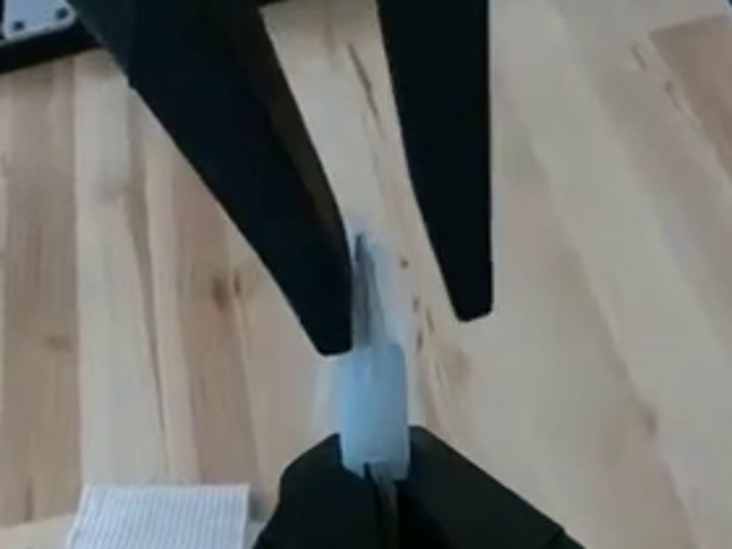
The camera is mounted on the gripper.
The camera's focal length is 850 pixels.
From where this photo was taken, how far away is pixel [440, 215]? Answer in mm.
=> 87 millimeters.
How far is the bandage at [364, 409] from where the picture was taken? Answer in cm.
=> 9.3 centimeters.
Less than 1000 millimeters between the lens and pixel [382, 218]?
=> Yep.
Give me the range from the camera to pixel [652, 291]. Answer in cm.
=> 42.0 centimeters.
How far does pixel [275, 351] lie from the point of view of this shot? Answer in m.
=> 0.425 meters.
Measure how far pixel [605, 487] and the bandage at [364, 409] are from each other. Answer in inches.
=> 12.0 inches.
